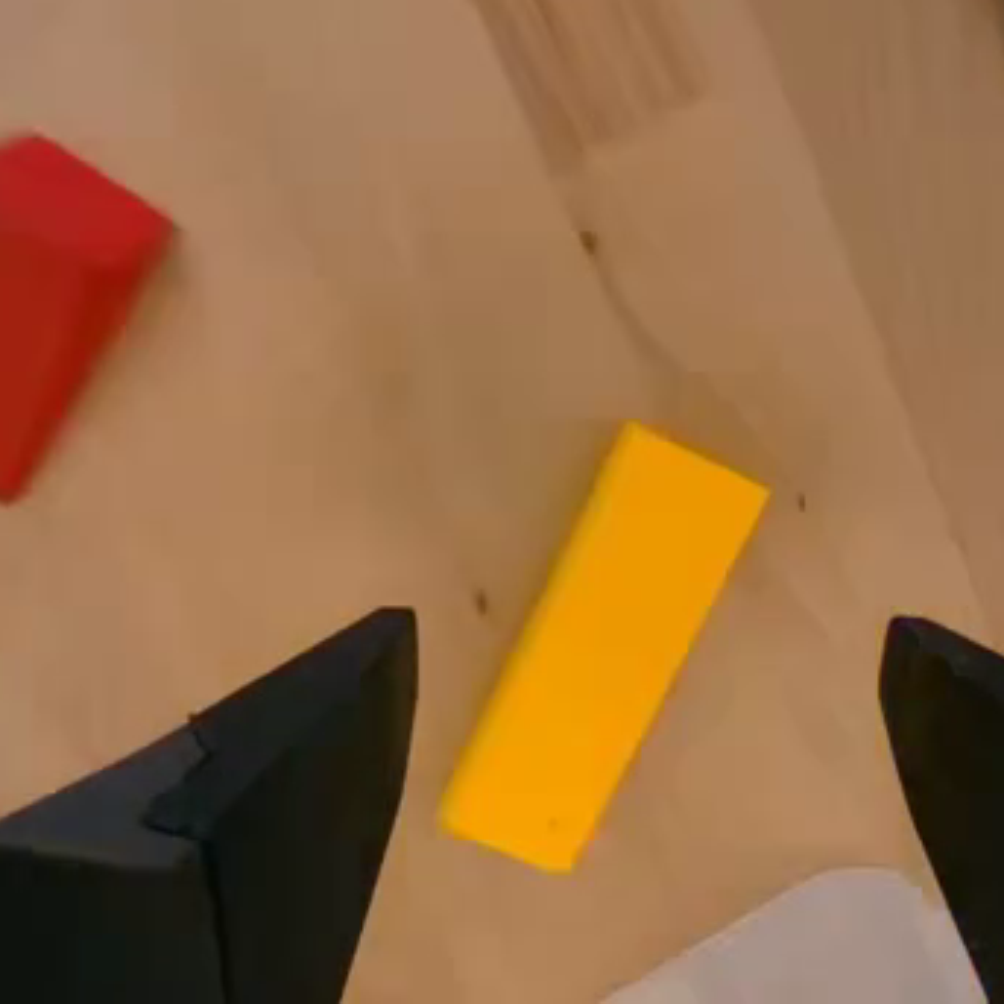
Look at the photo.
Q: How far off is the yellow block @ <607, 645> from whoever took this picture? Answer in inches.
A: It's about 7.7 inches away.
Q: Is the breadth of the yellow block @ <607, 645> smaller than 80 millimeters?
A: Yes
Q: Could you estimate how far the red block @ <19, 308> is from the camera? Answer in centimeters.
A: Approximately 16.7 centimeters.
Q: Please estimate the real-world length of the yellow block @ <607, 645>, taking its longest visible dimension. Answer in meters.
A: About 0.094 meters, I think.
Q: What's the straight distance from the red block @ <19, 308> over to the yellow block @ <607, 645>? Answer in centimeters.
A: I get 12.7 centimeters.
